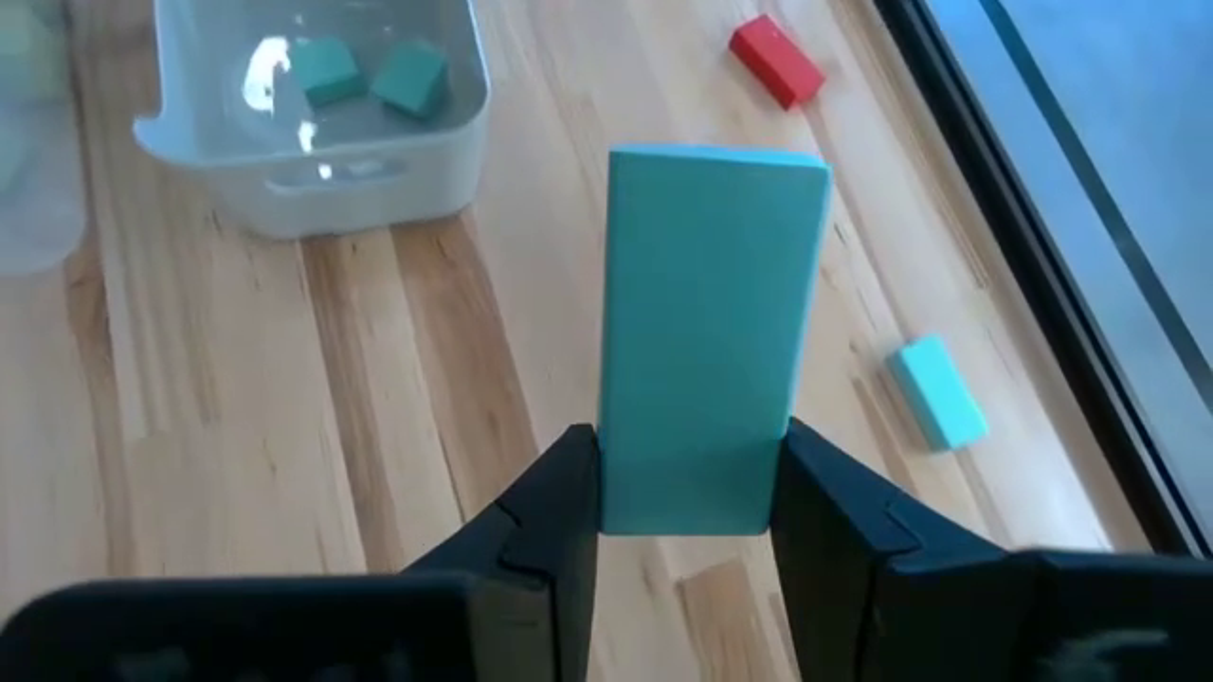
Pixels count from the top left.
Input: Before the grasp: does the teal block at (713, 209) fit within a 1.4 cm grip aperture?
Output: No
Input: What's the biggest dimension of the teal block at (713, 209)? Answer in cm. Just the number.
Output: 5.7
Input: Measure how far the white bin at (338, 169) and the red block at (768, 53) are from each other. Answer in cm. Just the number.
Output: 27.4
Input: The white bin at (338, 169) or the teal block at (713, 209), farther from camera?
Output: white bin
